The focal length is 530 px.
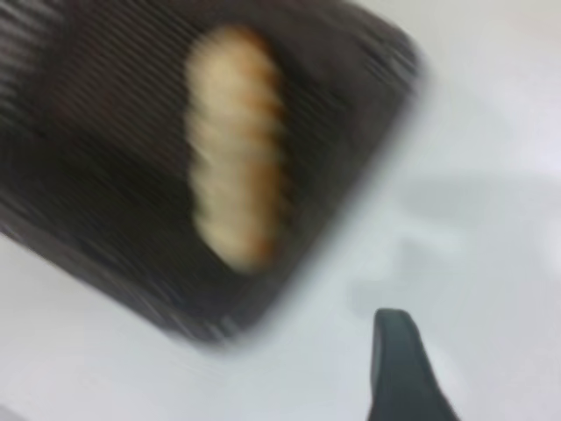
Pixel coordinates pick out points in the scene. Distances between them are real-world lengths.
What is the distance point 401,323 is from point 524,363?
0.916 feet

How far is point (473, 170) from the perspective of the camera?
0.352 metres

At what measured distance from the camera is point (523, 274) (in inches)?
13.66

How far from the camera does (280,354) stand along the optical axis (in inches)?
14.84

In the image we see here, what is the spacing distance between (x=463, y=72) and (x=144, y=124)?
22.2cm

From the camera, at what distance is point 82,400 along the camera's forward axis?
0.404 m

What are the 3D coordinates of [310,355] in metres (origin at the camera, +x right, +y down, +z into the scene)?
(0.024, 0.098, 0.373)

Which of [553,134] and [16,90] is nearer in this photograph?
[553,134]

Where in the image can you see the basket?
[95,203]

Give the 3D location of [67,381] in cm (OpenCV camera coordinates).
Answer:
(-15.8, 12.6, 40.7)

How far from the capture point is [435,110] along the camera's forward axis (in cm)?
35.7

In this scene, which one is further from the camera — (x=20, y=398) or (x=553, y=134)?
(x=20, y=398)

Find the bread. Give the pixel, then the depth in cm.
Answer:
[236,193], 33.4 cm

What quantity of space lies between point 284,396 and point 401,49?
0.828 ft

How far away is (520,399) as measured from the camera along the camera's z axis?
0.349 meters

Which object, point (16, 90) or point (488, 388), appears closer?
point (488, 388)

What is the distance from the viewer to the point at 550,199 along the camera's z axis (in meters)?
0.343

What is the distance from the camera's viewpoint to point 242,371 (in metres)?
0.382
